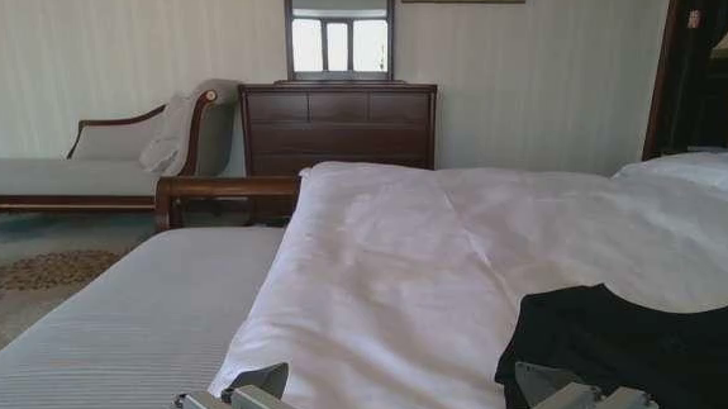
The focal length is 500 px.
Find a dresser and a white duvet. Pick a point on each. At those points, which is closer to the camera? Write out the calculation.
Dresser: pixel (301, 125), depth ≈ 288.6 cm
White duvet: pixel (403, 271), depth ≈ 67.3 cm
Comparison: 67.3 < 288.6
Closer: white duvet
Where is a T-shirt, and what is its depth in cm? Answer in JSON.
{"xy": [707, 365], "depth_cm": 45.0}
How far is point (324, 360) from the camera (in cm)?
45.6
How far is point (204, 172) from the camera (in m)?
2.89
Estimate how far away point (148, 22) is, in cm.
310.9
